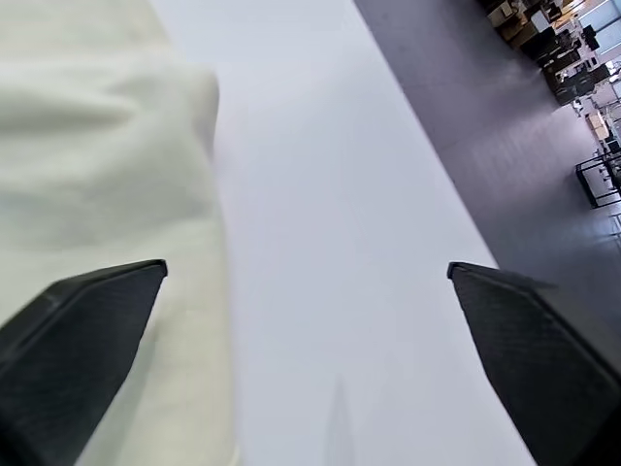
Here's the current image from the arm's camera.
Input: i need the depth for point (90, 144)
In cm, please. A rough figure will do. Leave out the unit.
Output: 11
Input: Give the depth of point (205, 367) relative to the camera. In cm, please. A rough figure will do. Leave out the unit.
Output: 12
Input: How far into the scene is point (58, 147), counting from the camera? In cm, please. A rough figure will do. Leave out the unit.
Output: 11
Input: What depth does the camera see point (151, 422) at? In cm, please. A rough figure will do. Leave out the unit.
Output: 10
